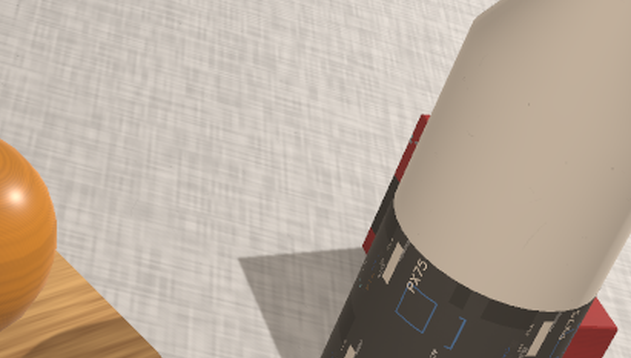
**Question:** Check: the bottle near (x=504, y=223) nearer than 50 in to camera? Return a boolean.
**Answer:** True

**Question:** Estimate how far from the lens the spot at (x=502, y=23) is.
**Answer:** 21.2 in

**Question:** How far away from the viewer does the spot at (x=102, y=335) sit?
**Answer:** 21.3 in

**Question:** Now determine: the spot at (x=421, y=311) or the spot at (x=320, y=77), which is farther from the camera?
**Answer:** The spot at (x=320, y=77)

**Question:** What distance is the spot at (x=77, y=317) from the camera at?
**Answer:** 21.4 in

